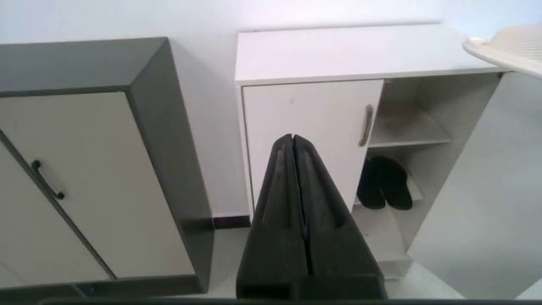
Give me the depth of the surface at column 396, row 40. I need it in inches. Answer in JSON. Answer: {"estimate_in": 21.9}
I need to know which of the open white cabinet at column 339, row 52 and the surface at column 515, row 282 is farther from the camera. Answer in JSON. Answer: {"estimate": "surface at column 515, row 282"}
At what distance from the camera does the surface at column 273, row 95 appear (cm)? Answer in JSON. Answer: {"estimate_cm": 44.0}
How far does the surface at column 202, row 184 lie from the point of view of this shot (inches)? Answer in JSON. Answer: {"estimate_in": 35.0}
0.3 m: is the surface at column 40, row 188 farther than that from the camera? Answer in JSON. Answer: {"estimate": true}
